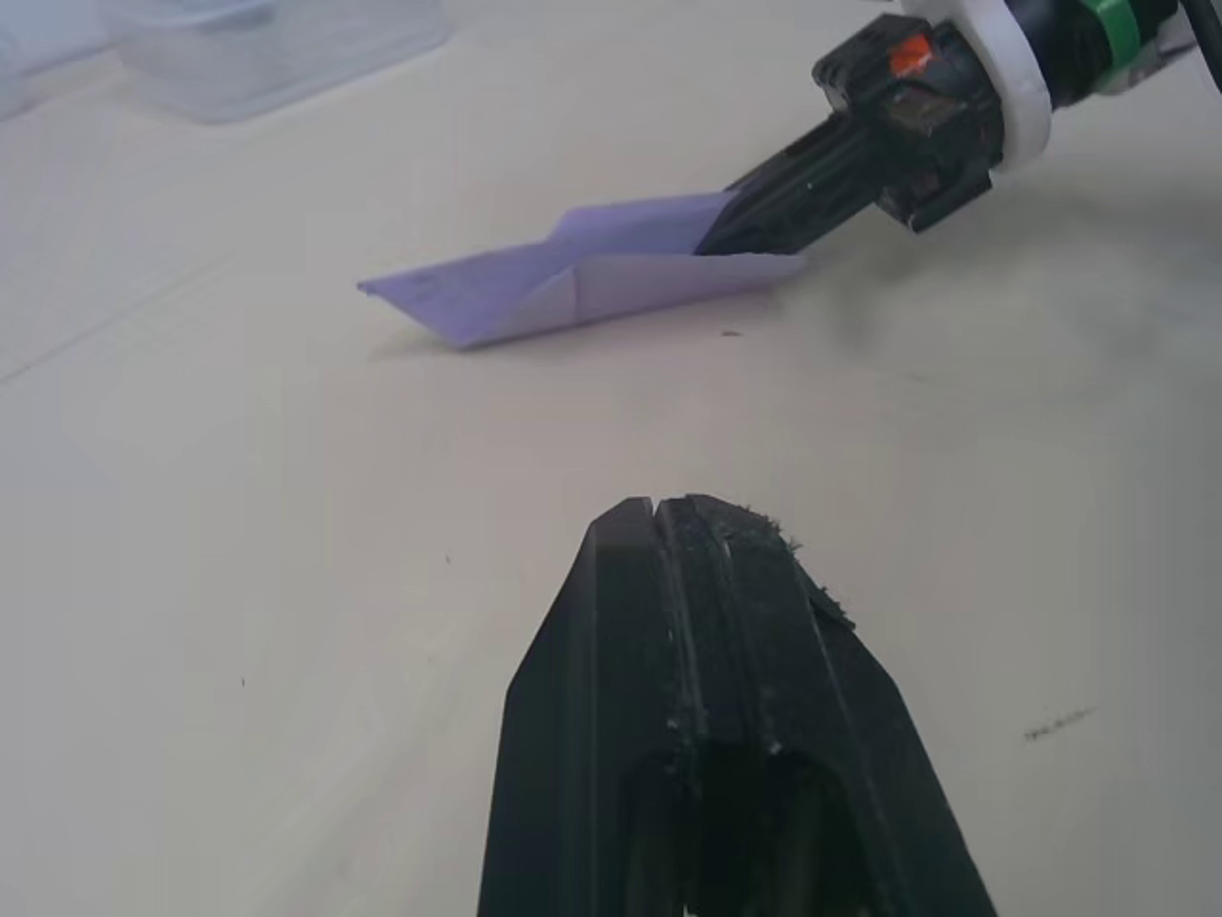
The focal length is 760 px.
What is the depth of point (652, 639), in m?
0.064
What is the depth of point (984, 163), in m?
0.227
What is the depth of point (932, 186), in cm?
23.0
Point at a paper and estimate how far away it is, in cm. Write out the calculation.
Position in the image: (617, 258)
Edges: (570, 213), (591, 321)
Span in the image = sqrt((591 - 570)^2 + (321 - 213)^2) = 110 px
Real span ≈ 3.7 cm
Depth = focal length * real span / span in the image = 760 * 3.7 / 110 = 25.6 cm
